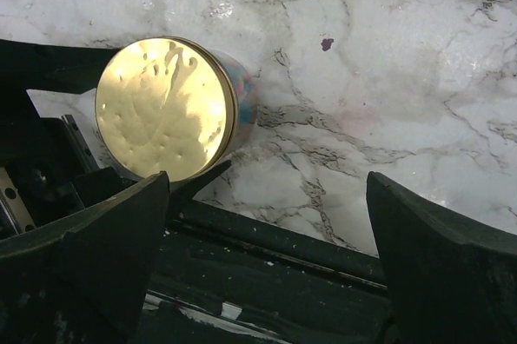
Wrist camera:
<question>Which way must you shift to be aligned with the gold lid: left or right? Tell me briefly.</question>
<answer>left</answer>
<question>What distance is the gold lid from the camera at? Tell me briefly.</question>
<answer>It's 19 centimetres away.</answer>
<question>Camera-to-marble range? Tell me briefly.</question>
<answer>It's roughly 23 centimetres from the lens.</answer>
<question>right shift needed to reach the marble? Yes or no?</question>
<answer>Yes</answer>
